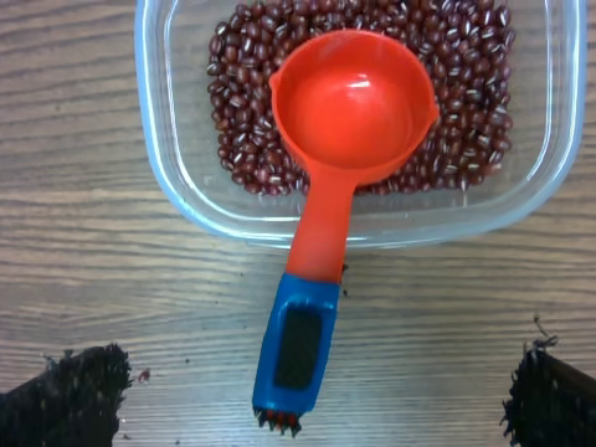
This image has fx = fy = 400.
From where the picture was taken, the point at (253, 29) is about 18.0 centimeters away.
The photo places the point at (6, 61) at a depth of 22.6 centimeters.
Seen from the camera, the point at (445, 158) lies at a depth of 17.7 centimeters.
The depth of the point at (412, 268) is 22.3 centimeters.
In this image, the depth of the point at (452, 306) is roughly 22.4 centimeters.
